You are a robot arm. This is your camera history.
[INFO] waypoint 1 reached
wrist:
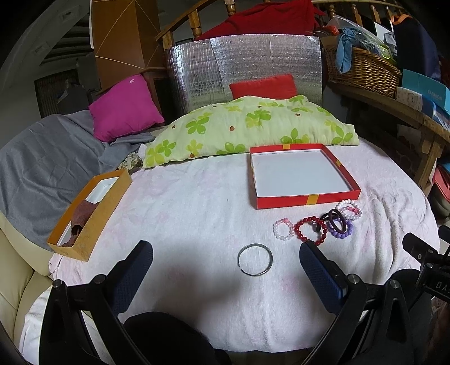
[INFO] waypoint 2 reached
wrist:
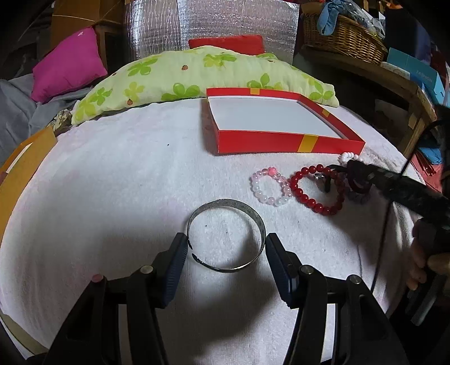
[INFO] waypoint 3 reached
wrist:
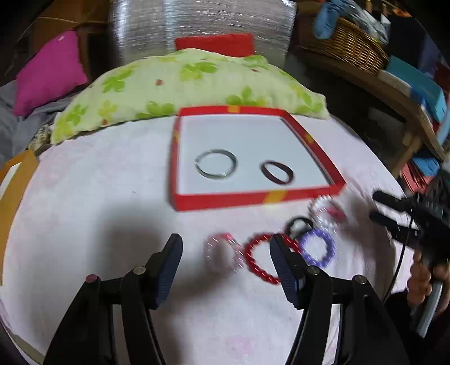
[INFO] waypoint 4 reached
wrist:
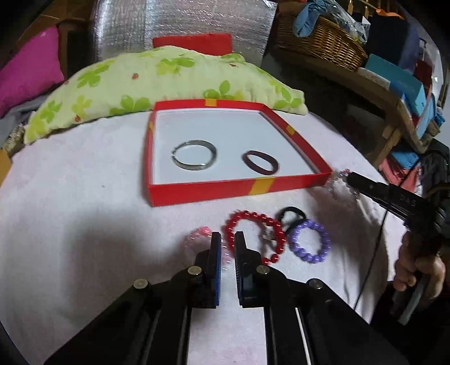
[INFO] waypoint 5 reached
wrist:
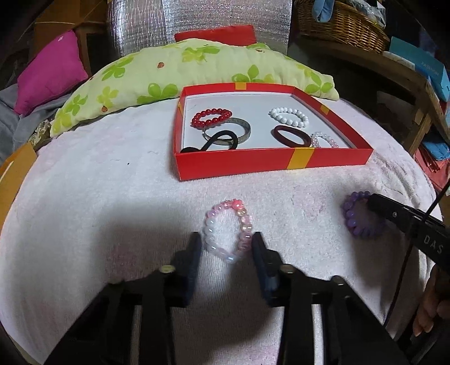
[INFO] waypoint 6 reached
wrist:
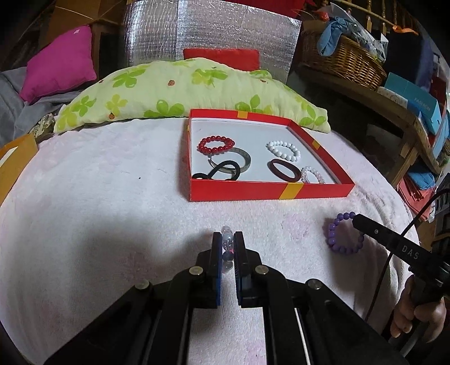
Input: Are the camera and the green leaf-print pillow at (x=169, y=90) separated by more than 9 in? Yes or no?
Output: Yes
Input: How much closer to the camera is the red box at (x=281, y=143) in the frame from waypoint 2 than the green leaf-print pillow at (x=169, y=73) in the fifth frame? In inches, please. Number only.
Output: 4.0
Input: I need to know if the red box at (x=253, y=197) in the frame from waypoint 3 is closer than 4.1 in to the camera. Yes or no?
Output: No
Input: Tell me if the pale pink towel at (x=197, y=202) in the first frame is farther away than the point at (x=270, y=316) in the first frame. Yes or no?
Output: Yes
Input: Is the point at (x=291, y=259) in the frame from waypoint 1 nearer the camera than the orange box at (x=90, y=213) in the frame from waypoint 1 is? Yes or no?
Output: Yes
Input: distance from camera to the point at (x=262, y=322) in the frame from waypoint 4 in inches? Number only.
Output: 4.6
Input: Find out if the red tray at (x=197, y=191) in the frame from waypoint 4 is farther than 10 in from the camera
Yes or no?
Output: No
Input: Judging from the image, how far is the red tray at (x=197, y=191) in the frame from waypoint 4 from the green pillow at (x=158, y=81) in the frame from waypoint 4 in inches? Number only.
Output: 12.5
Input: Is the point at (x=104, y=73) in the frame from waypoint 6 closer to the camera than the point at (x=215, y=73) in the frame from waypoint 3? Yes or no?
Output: No
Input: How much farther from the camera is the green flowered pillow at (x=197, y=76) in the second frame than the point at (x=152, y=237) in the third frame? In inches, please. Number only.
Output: 7.2
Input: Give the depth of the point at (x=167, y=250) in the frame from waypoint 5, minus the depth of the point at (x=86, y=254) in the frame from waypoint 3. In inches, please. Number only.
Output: -1.4
